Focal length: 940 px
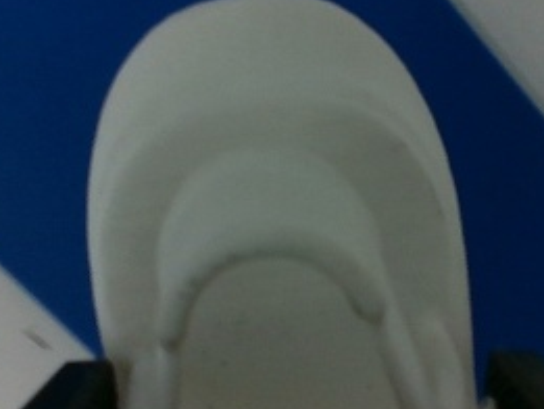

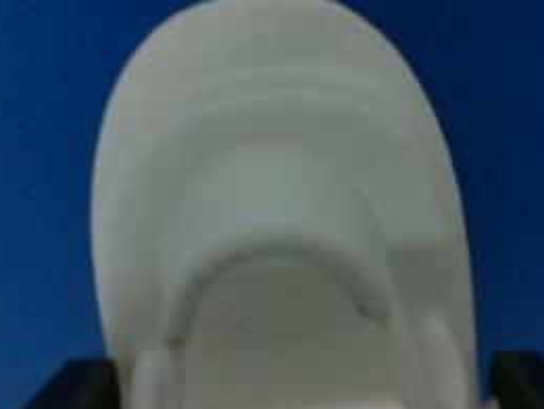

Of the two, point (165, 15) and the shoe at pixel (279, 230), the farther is point (165, 15).
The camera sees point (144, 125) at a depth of 0.140 m.
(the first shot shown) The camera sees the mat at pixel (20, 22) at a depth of 0.161 m.
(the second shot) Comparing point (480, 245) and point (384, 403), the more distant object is point (480, 245).
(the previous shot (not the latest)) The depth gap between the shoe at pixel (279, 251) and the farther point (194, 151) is 0.024 m.
